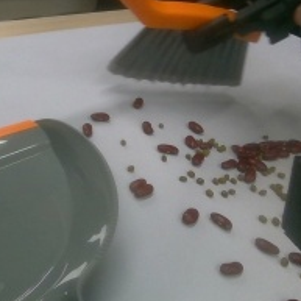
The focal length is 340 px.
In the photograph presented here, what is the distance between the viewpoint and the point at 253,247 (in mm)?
221

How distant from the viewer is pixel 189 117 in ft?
1.077

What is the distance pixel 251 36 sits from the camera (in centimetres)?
30.1

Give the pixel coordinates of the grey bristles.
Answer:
(176, 58)

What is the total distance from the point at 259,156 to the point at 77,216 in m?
0.170

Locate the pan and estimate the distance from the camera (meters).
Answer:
(28,220), 0.190 meters

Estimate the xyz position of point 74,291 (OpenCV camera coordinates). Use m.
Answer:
(-0.039, 0.071, 0.166)

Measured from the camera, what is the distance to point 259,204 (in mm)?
254

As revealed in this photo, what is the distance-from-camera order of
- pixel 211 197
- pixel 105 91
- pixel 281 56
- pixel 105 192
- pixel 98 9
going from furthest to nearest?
pixel 98 9 → pixel 281 56 → pixel 105 91 → pixel 211 197 → pixel 105 192

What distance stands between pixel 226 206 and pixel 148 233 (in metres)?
0.066

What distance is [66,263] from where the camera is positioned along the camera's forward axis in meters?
0.177

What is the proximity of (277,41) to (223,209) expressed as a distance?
6.01 inches

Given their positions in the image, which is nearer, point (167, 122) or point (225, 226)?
point (225, 226)

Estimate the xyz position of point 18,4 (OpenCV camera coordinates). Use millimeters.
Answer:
(-587, -651, 1428)

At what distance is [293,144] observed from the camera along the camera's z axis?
12.91 inches

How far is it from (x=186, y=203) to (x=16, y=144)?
126 millimetres

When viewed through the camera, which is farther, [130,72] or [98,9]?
[98,9]

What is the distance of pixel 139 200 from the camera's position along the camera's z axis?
0.228m

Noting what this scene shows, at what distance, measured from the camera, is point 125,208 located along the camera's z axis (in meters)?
0.220
